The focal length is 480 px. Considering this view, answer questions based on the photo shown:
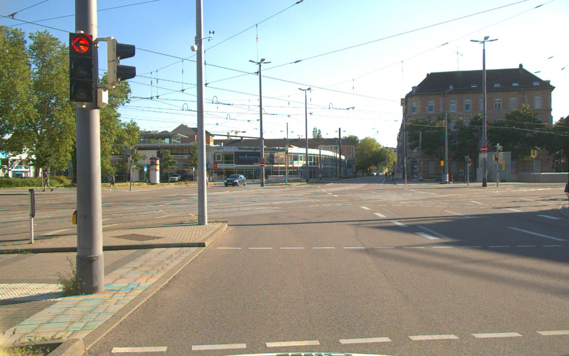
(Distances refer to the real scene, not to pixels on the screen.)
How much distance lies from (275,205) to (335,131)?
27053 millimetres

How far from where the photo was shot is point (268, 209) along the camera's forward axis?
20.8 metres

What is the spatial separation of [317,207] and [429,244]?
10849mm

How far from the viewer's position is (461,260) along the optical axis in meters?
9.08

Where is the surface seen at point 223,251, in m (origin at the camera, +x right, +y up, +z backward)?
(-1.34, -1.48, -9.73)

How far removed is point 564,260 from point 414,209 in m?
12.0

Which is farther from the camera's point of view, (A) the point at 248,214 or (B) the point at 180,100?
(B) the point at 180,100

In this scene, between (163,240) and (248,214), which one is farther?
(248,214)

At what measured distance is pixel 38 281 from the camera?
697 cm

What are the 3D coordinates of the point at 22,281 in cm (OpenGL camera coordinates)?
(-394, -149, -706)

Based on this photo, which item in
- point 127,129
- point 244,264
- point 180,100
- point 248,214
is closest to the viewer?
point 244,264

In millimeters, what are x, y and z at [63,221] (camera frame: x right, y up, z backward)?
(-7744, -1520, -16428)

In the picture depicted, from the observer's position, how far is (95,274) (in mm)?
6151

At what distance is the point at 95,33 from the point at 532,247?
9.80 metres

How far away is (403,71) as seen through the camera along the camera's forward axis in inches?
1140

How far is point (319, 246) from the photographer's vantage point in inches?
422

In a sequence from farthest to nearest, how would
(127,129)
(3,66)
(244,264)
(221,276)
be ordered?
(127,129)
(3,66)
(244,264)
(221,276)

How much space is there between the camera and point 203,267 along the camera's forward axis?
7999 millimetres

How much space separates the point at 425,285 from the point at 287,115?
94.1 ft

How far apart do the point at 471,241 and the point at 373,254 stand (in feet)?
11.0

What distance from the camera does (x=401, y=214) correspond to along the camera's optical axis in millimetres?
18688

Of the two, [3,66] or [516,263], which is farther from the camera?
[3,66]

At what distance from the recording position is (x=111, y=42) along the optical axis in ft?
20.2
